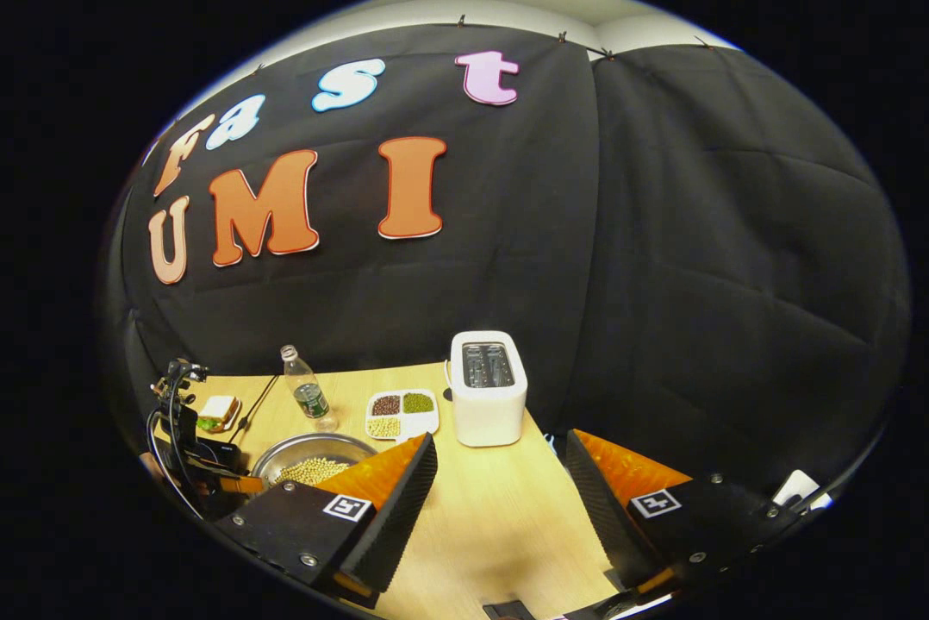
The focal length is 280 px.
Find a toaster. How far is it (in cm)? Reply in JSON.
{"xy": [488, 388], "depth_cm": 40.9}
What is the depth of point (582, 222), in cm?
69.8
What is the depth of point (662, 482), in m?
0.07
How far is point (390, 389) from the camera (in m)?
0.63
